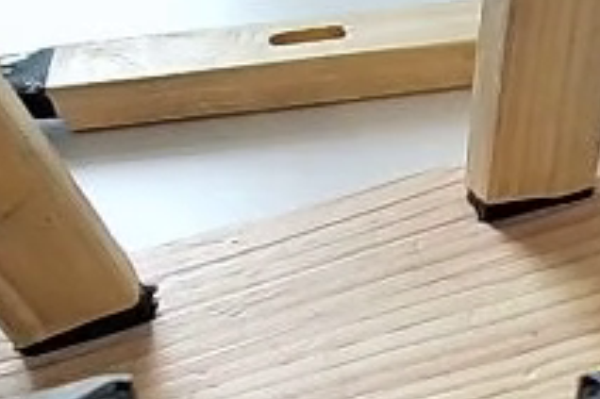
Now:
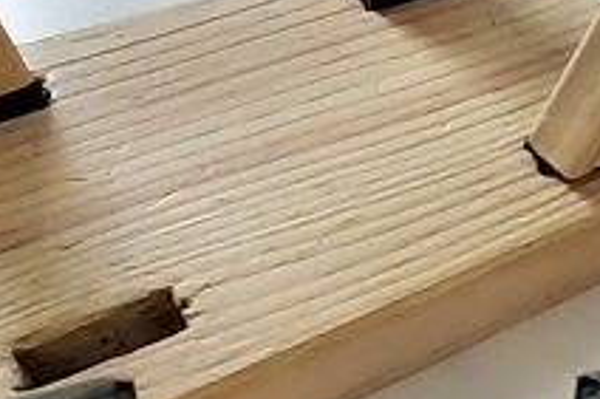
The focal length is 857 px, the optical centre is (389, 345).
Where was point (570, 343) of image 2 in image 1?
out of view
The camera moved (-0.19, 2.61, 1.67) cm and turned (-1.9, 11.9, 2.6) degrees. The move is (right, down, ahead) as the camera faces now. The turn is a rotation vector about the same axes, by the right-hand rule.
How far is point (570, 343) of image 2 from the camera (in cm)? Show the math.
Same point in image 1: out of view, so can't triangulate
Estimated depth ≈ 20.3 cm
